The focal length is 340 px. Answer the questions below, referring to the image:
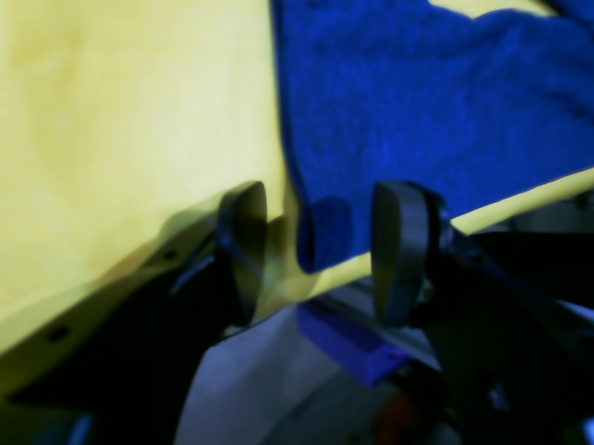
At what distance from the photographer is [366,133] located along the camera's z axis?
0.155 meters

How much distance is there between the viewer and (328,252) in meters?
0.149

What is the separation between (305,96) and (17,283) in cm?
11.5

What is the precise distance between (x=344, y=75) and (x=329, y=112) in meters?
0.017

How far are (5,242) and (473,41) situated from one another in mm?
215

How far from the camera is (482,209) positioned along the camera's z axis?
0.689 ft

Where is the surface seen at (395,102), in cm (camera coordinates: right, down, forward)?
(4.8, -5.8, 16.0)

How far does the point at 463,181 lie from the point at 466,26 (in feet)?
0.270

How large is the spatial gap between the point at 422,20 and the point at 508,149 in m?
0.112

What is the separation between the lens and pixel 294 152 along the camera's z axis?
138mm

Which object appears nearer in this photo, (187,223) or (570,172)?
(187,223)

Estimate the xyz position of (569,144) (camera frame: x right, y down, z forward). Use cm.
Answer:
(21.6, -6.2, 24.5)

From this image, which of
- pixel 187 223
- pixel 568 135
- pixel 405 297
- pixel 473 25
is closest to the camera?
pixel 405 297

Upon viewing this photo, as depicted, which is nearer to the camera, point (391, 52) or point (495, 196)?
point (391, 52)

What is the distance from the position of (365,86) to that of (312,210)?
6.2cm

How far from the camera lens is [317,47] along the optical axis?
0.441 ft

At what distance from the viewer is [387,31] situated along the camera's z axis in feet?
0.471

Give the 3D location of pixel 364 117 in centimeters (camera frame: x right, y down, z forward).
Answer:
(3.1, -4.8, 15.3)

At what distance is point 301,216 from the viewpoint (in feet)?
0.474

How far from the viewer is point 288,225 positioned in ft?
0.478

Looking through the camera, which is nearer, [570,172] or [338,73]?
[338,73]

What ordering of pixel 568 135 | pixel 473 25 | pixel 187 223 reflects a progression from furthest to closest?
1. pixel 568 135
2. pixel 473 25
3. pixel 187 223

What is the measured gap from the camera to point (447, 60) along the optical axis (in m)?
0.168
